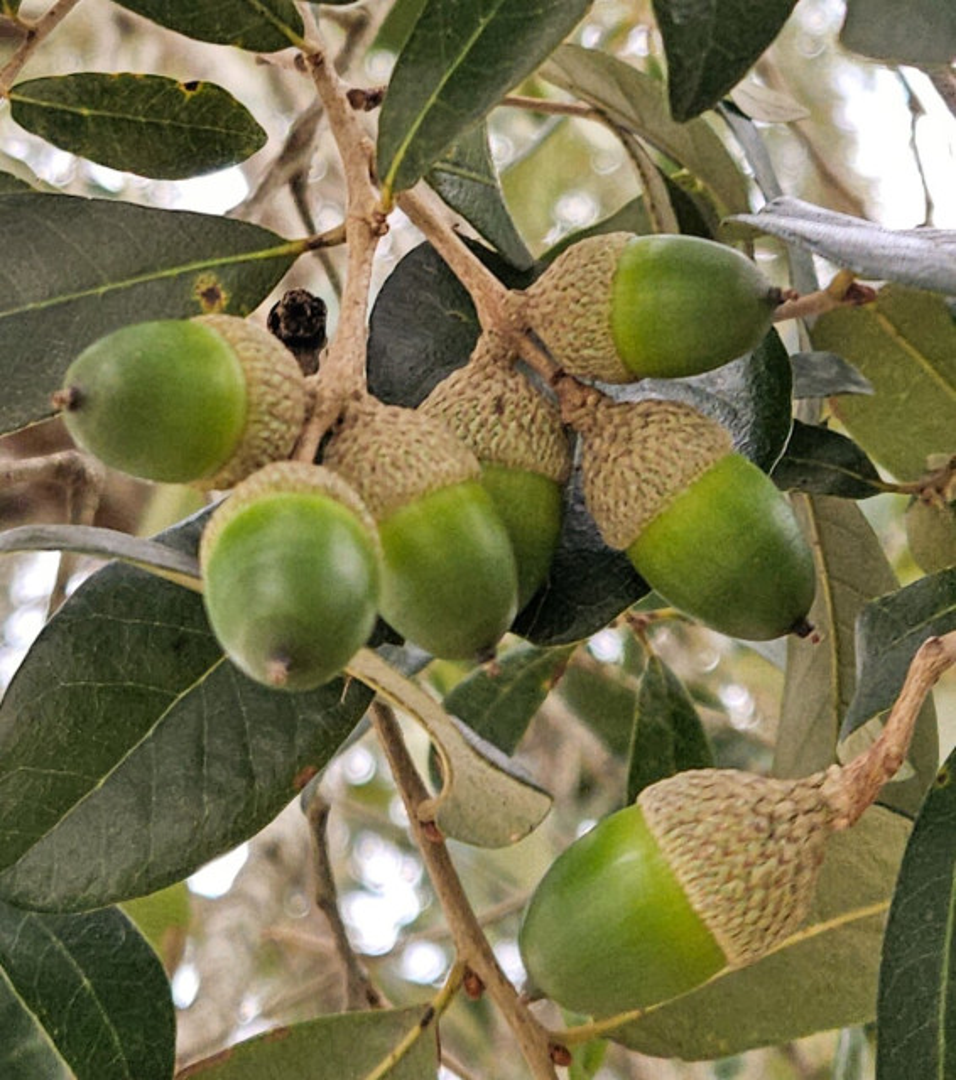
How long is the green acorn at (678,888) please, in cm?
2.5 cm

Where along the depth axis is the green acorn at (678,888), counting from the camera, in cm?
16.1 cm

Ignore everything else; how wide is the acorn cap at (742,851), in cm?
1.3 cm

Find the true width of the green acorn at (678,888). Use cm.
1.3 cm

